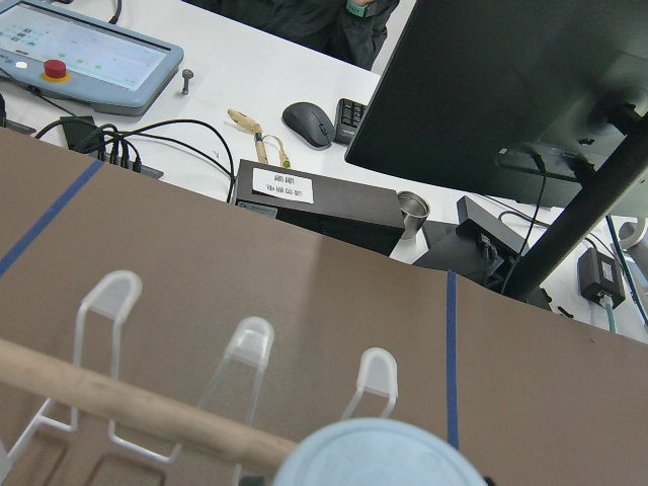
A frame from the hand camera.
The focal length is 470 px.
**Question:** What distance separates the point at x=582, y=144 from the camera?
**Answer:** about 56.1 cm

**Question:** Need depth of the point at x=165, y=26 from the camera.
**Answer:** about 94.2 cm

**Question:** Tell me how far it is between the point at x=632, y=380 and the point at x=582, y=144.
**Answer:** about 27.4 cm

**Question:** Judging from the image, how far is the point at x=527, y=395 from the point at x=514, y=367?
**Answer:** about 3.0 cm

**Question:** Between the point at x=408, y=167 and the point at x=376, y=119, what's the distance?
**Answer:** about 8.3 cm

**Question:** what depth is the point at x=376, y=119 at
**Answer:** about 52.1 cm

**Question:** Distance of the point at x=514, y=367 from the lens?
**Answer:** about 47.1 cm

